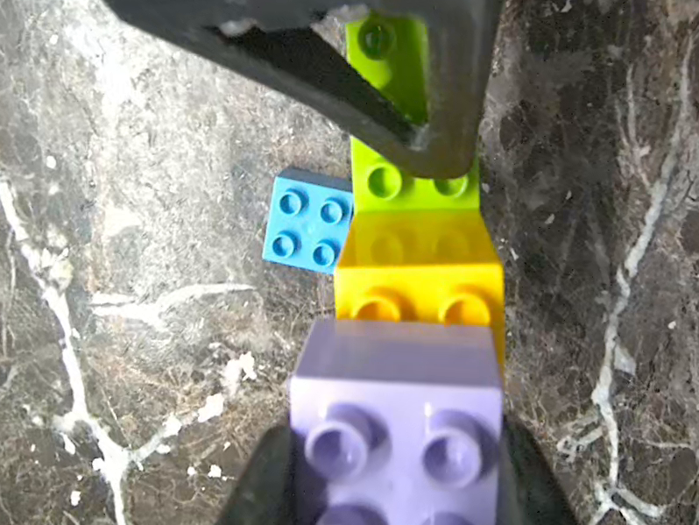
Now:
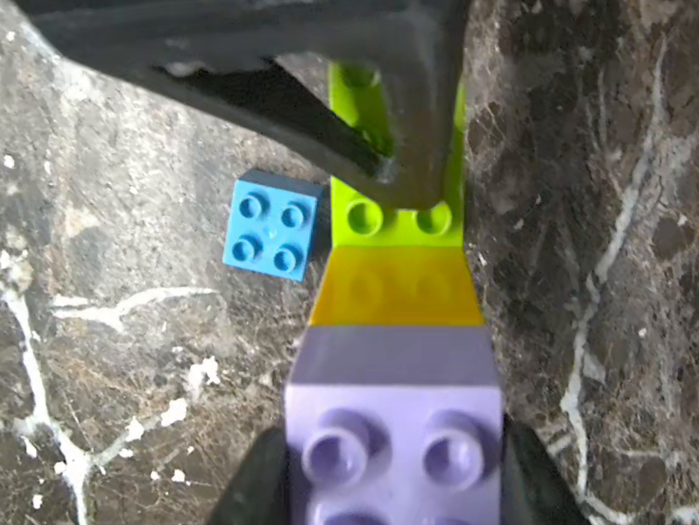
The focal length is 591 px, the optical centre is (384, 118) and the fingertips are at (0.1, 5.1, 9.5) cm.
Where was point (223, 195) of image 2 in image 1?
[261, 193]
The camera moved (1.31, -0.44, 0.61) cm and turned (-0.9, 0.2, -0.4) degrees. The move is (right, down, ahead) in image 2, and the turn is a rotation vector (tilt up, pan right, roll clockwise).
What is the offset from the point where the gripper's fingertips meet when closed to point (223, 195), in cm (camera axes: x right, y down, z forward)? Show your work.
Same point in image 1: (261, 193)
Lens distortion: small
Without the rotation = (261, 193) rotated by (0.9, -0.2, 0.4) degrees = (259, 183)
Parallax in x = 259 − 223 = 36 px
Pixels from centre = 259 − 384 = -125 px
Depth = (focal length × move right − pixels from centre × move ahead) / parallax = (591 × 1.31 − (-125) × 0.61) / 36 = (774.21 − (-76.25)) / 36 = 850.46 / 36 = 23.6 cm
Right of the camera ≈ -6.4 cm
Down from the camera ≈ 2.9 cm
From the fingertips = (right, down, depth) − fingertips = (-6.4, 2.9, 23.6) − (0.1, 5.1, 9.5) = (-6.5, -2.2, 14.1) cm
Between the fingers? no
